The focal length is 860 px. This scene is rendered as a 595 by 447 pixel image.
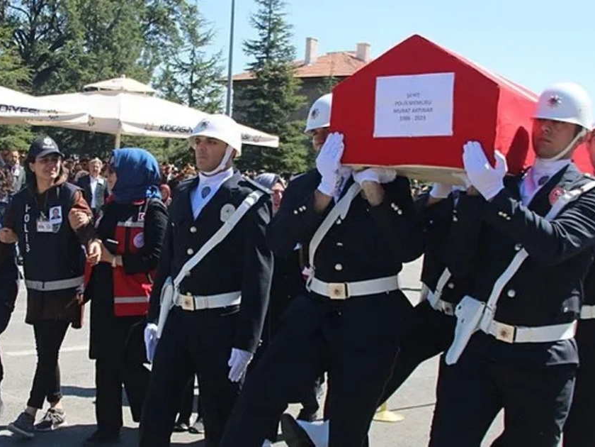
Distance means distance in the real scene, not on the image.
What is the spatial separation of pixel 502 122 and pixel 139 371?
10.4ft

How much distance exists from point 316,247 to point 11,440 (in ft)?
9.01

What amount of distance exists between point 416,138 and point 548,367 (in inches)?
44.4

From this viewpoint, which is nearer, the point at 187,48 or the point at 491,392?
the point at 491,392

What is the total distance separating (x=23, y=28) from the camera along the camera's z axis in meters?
51.7

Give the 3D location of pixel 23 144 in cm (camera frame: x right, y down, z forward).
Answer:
(-1237, -357, 3908)

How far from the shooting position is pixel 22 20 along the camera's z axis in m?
51.7

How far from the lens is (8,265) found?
6.04m

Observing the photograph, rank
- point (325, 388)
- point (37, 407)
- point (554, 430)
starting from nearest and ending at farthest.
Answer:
point (554, 430)
point (37, 407)
point (325, 388)

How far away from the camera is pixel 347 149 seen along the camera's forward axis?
13.4 ft

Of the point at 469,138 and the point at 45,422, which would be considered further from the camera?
the point at 45,422

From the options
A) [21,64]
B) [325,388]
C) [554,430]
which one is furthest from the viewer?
[21,64]

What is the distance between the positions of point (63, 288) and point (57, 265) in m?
0.16

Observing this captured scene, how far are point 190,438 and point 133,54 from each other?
50.6 meters

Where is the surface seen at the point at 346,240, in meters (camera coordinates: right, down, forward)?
(0.24, 0.08, 4.16)

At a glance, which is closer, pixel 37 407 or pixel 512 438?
pixel 512 438

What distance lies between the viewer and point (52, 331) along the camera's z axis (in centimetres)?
579

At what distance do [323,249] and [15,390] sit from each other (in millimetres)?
3799

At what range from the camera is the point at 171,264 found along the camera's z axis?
4.91 m

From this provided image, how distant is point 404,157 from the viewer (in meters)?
3.83

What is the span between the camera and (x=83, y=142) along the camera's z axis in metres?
49.7

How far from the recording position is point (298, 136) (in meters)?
47.2

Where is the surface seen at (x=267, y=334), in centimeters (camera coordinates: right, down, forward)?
(-21, 78, 601)
